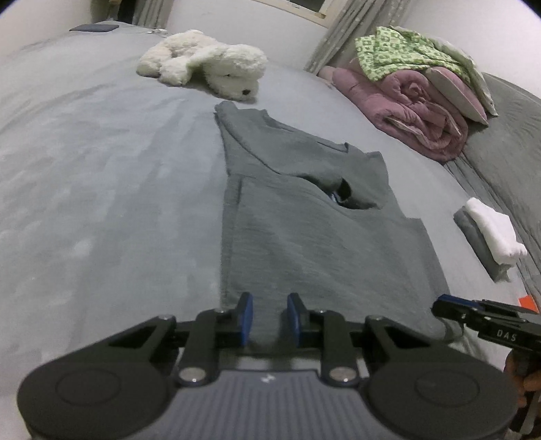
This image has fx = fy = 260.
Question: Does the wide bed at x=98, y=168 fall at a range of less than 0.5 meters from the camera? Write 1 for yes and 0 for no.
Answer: 1

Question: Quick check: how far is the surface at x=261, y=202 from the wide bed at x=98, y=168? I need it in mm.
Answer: It comes to 159 millimeters.

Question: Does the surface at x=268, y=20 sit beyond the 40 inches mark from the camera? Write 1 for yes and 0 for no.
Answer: 1

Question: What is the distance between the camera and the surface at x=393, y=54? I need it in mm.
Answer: Approximately 833 millimeters.

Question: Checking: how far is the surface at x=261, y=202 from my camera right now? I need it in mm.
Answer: The depth is 224 millimeters.

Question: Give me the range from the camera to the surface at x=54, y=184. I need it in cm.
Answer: Looks like 16.4 centimeters.

